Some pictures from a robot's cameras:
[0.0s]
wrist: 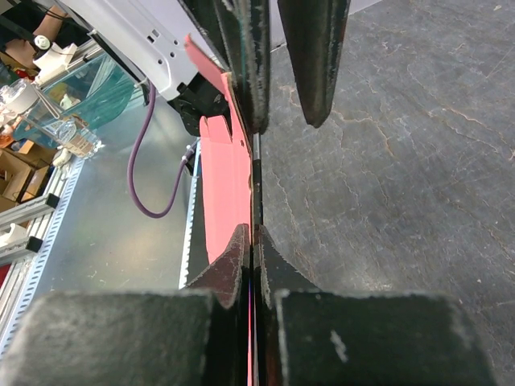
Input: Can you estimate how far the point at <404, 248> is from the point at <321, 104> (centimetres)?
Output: 27.2 centimetres
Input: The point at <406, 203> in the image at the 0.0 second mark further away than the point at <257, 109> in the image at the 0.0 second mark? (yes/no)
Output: yes
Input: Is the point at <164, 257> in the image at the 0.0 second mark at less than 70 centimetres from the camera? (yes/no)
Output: yes
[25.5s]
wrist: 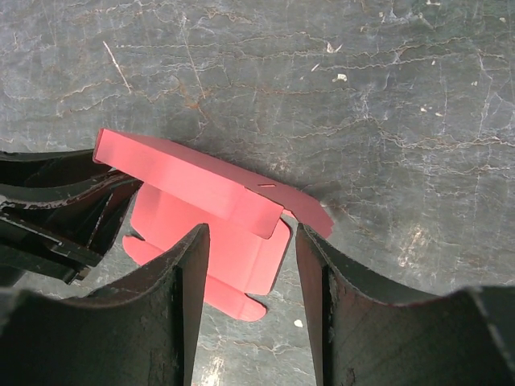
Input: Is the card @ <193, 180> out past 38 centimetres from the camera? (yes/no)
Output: no
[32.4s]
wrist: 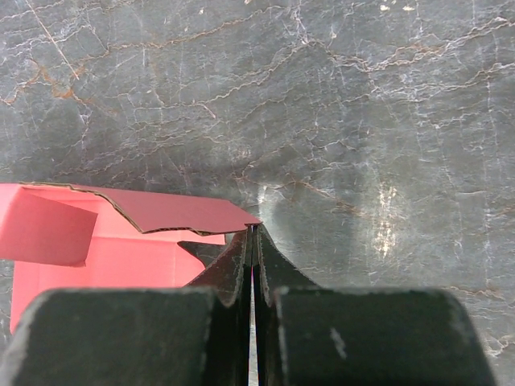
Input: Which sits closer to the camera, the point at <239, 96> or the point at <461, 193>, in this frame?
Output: the point at <461, 193>
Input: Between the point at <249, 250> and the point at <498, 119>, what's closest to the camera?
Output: the point at <249, 250>
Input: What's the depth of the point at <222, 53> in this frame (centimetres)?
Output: 17.1 centimetres
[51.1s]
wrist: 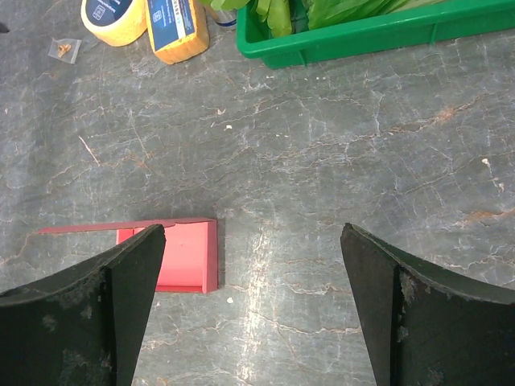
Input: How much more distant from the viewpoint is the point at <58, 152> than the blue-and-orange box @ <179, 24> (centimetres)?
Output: 9.7 centimetres
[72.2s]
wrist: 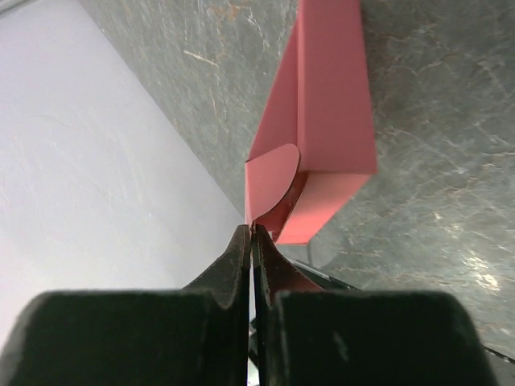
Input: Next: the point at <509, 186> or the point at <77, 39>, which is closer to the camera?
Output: the point at <509, 186>
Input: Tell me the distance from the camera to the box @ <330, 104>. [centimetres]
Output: 12.2 centimetres
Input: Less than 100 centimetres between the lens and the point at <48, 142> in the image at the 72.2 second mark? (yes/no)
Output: yes
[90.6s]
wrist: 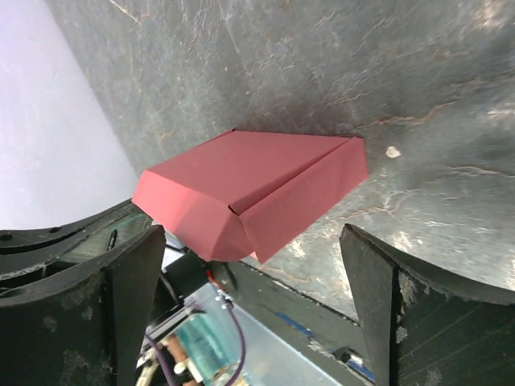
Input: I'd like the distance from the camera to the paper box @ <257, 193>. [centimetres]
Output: 13.6 centimetres
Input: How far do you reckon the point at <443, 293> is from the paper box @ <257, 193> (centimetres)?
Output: 8.1 centimetres
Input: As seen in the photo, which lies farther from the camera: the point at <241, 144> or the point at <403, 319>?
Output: the point at <241, 144>
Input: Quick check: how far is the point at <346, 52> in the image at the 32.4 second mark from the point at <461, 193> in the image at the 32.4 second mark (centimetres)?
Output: 8.8 centimetres
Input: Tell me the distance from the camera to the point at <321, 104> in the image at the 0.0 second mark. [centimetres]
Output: 11.4 centimetres
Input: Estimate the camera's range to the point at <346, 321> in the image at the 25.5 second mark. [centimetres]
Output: 6.9 centimetres
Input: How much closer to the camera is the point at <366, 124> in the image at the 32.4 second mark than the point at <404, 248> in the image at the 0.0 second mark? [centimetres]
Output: 17.6 centimetres
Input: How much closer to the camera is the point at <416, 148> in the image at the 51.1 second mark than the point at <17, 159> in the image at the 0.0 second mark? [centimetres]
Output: 218.6 centimetres
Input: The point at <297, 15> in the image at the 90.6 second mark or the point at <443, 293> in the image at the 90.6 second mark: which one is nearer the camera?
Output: the point at <443, 293> in the image at the 90.6 second mark
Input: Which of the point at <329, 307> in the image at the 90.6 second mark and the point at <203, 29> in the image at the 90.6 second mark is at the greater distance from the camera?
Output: the point at <329, 307> in the image at the 90.6 second mark
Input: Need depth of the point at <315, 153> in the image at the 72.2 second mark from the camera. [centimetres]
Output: 11.9 centimetres
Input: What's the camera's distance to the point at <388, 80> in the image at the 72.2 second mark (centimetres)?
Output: 14.5 centimetres
